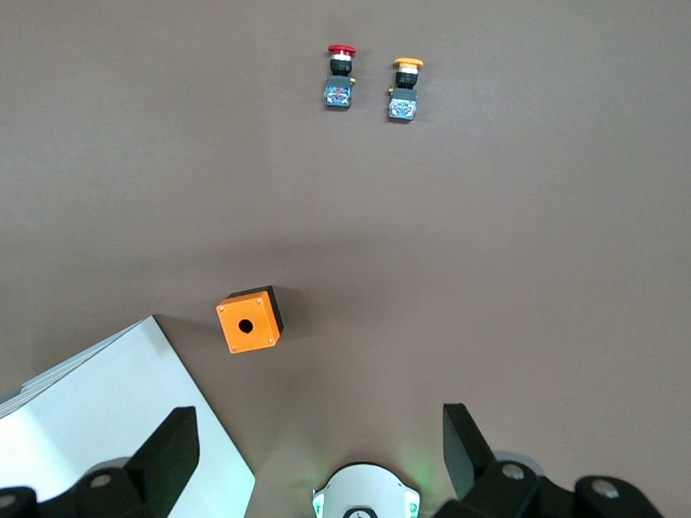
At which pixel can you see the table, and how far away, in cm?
[319,448], 72.8 cm

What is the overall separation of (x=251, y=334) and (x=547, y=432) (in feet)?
1.683

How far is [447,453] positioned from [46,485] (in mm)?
462

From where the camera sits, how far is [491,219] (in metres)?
0.616

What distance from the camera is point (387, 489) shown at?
2.287ft

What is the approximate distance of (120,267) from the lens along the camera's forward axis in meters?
0.674

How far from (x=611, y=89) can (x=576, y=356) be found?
0.397 metres

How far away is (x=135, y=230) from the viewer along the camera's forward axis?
657 millimetres

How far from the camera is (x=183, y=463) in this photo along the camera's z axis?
0.136 metres

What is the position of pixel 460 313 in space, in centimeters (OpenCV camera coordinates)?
(17.6, 8.3, 65.3)

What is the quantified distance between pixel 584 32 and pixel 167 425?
66.3 centimetres

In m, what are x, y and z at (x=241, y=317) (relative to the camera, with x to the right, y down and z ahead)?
(-0.156, 0.084, 0.613)

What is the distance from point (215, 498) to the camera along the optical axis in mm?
620

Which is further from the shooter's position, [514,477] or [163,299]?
[163,299]

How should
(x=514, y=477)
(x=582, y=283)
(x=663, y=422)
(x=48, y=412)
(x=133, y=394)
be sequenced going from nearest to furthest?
(x=514, y=477)
(x=48, y=412)
(x=133, y=394)
(x=582, y=283)
(x=663, y=422)

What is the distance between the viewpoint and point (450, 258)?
634 millimetres

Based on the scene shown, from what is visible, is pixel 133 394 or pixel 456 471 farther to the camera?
pixel 133 394

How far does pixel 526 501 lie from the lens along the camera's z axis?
9.4 cm
